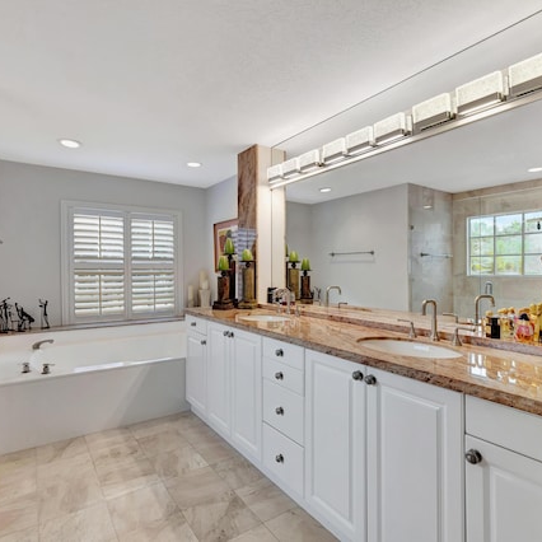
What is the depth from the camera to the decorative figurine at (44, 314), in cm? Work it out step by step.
Edges: (43, 298), (45, 329)
Physical span parallel to the image plane ~ 32.0 cm
Span in the image = sqrt((45 - 43)**2 + (329 - 298)**2) = 31 px
Focal length ~ 350 px
Depth = focal length * physical span / span in the image = 350 * 32.0 / 31 = 361.3 cm
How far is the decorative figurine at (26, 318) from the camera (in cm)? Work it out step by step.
Edges: (16, 302), (20, 331)
Physical span parallel to the image plane ~ 30.3 cm
Span in the image = sqrt((20 - 16)**2 + (331 - 302)**2) = 29 px
Depth = focal length * physical span / span in the image = 350 * 30.3 / 29 = 365.7 cm
